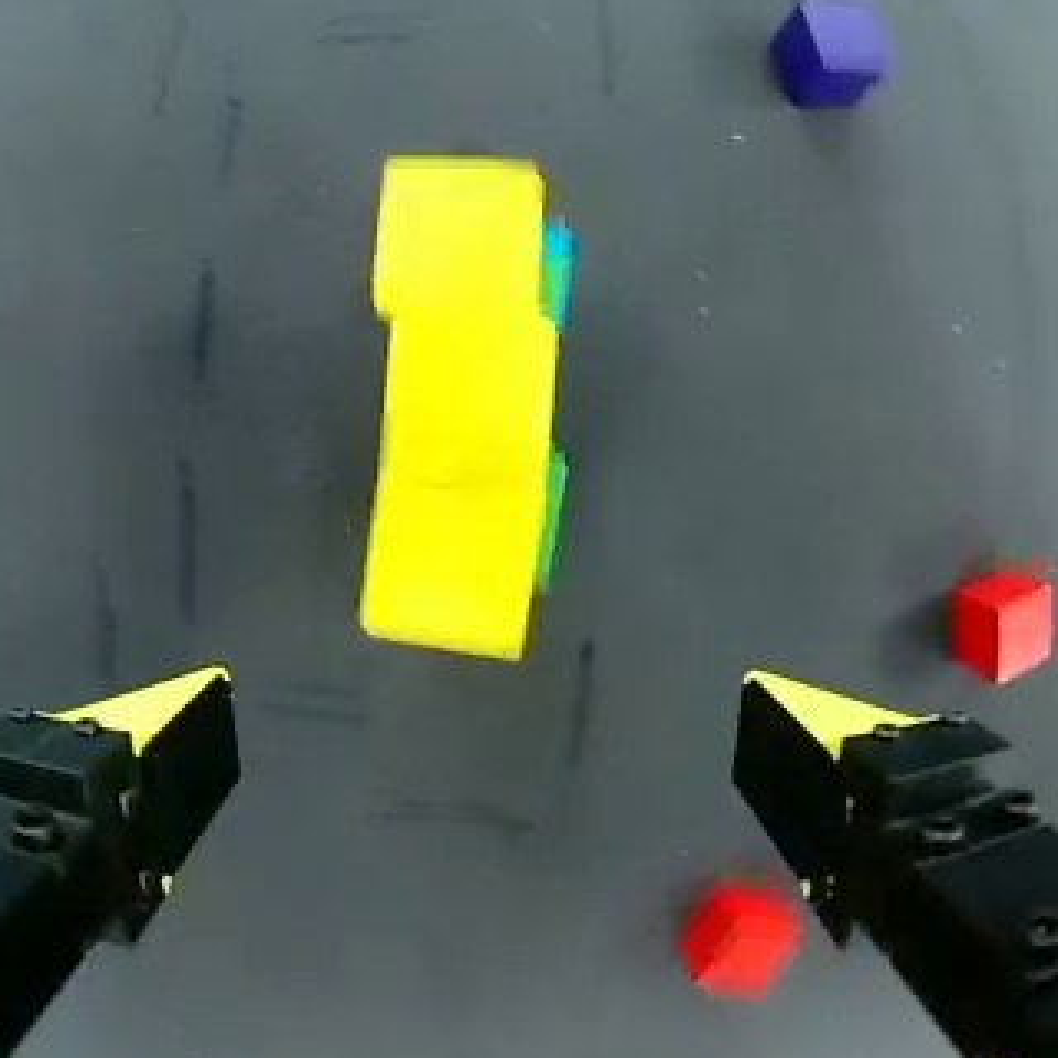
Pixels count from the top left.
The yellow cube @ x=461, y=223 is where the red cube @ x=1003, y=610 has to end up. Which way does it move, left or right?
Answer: Left.
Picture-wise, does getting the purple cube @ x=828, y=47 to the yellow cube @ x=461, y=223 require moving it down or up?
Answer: Down.
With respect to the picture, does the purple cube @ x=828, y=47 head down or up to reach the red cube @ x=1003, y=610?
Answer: Down.
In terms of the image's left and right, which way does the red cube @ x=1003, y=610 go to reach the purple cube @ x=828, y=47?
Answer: Left.
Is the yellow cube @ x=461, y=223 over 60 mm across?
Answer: Nope.
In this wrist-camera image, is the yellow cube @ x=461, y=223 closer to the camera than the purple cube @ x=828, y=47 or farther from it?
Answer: Closer.
